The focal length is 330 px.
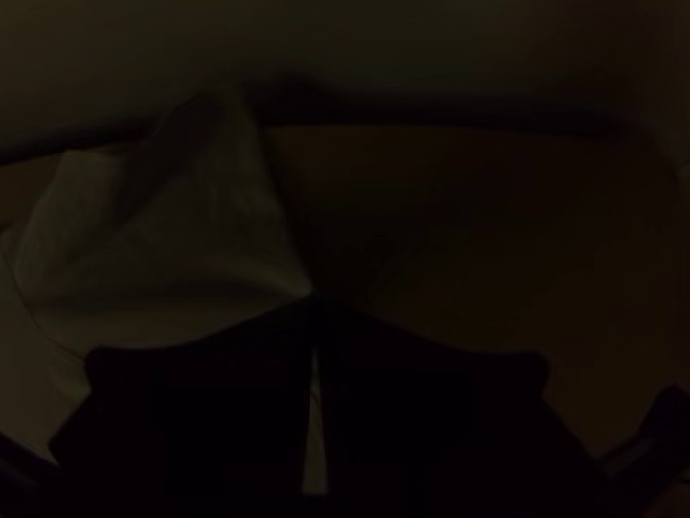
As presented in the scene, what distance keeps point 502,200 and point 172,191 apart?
0.16 metres

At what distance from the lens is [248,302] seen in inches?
4.89

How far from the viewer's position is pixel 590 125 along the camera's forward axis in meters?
0.21

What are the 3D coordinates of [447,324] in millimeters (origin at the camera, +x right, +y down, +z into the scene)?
(47, 31, 144)

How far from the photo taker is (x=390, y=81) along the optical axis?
168mm

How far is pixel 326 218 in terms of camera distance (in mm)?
148

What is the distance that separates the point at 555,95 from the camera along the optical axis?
17.4 cm

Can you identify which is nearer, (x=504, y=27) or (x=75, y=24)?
(x=75, y=24)

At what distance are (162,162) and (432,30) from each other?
5.75 inches

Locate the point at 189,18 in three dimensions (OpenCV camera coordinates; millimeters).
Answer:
(-68, -106, 106)

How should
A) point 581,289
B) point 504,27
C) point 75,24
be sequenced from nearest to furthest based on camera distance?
point 75,24, point 504,27, point 581,289

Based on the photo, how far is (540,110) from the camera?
193mm

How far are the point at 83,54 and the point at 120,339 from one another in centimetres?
14.7

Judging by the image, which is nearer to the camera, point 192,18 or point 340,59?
point 192,18

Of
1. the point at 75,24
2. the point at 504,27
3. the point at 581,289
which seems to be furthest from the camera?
the point at 581,289

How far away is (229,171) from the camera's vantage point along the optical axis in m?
0.13

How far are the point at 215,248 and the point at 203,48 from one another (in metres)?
0.10

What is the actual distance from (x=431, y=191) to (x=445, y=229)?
2.0 cm

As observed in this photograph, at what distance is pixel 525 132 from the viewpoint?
16.4cm

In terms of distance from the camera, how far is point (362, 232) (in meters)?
0.15

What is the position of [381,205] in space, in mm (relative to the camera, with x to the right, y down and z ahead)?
(17, -24, 151)

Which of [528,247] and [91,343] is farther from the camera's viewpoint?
[528,247]

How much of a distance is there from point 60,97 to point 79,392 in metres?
0.18
